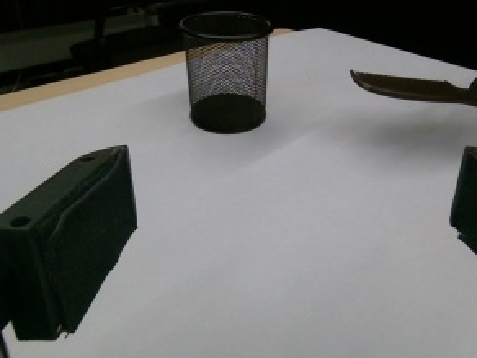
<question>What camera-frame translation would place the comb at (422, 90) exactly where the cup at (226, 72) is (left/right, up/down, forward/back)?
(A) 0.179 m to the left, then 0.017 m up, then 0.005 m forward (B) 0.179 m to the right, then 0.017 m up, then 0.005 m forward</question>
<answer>(A) 0.179 m to the left, then 0.017 m up, then 0.005 m forward</answer>
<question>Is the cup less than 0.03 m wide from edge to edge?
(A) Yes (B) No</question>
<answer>(B) No</answer>
